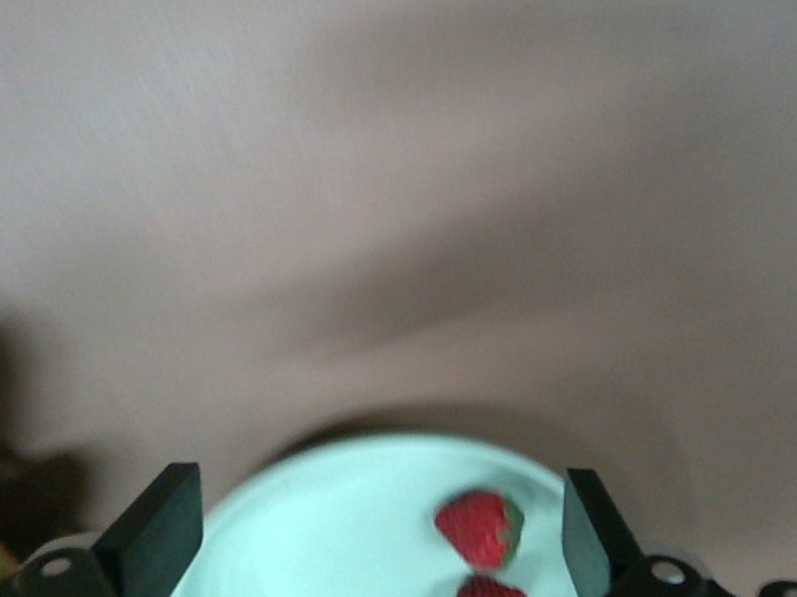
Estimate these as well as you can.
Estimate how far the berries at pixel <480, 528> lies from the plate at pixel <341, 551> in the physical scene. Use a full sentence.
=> The plate at pixel <341, 551> and the berries at pixel <480, 528> sit about 6.6 centimeters from each other.
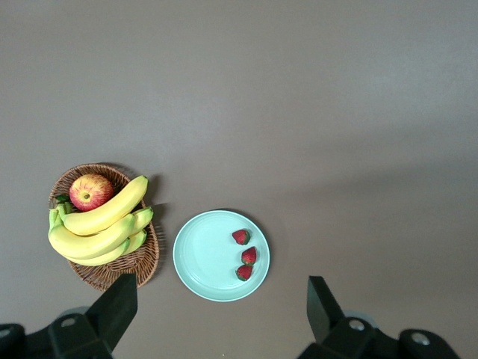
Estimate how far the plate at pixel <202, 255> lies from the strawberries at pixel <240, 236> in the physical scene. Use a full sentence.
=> The strawberries at pixel <240, 236> and the plate at pixel <202, 255> sit about 9.7 centimeters from each other.
